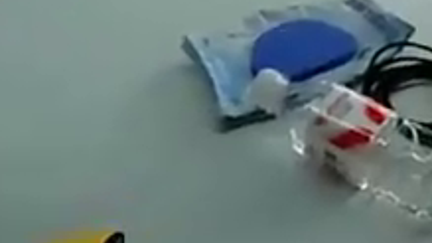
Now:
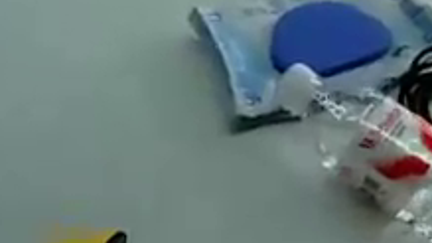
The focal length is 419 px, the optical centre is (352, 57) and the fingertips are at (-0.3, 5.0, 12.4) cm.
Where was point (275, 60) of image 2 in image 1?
[253, 71]
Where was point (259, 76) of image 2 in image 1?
[240, 84]
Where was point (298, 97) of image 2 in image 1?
[271, 97]
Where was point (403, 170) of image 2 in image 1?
[351, 141]
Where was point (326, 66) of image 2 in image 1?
[297, 71]
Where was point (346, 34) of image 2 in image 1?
[316, 44]
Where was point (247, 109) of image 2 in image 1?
[230, 111]
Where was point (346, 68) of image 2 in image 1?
[317, 72]
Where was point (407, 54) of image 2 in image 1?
[368, 54]
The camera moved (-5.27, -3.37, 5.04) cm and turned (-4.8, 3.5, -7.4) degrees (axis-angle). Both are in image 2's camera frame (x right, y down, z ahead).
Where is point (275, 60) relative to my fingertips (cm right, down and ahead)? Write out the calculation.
Same point in image 1: (253, 71)
Lens distortion: small
With the camera's turn undone = (253, 71) rotated by (4.8, -3.5, 7.4) degrees = (227, 21)
Parallax in x = 227 − 275 = -48 px
Pixels from centre = 227 − 352 = -125 px
Depth = (focal length × move right − pixels from centre × move ahead) / parallax = (419 × (-5.27) − (-125) × 5.04) / (-48) = (-2208.13 − (-630)) / (-48) = -1578.13 / (-48) = 32.9 cm
Right of the camera = (x − centre x) × depth / focal length = (275 − 352) × 32.9 / 419 = -6.0 cm
Down from the camera = (y − centre y) × depth / focal length = (60 − 57) × 32.9 / 419 = 0.2 cm
Offset = (right, down, depth) − fingertips = (-6.0, 0.2, 32.9) − (-0.3, 5.0, 12.4) = (-5.7, -4.8, 20.5) cm
Between the fingers? no
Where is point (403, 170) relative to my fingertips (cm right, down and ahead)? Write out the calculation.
Same point in image 1: (351, 141)
Lens distortion: small
With the camera's turn undone = (351, 141) rotated by (4.8, -3.5, 7.4) degrees = (317, 103)
Parallax in x = 317 − 403 = -86 px
Pixels from centre = 317 − 352 = -35 px
Depth = (focal length × move right − pixels from centre × move ahead) / parallax = (419 × (-5.27) − (-35) × 5.04) / (-86) = (-2208.13 − (-176.4)) / (-86) = -2031.73 / (-86) = 23.6 cm
Right of the camera ≈ 3.0 cm
Down from the camera ≈ 6.6 cm
Offset = (right, down, depth) − fingertips = (3.0, 6.6, 23.6) − (-0.3, 5.0, 12.4) = (3.3, 1.6, 11.2) cm
Between the fingers? no
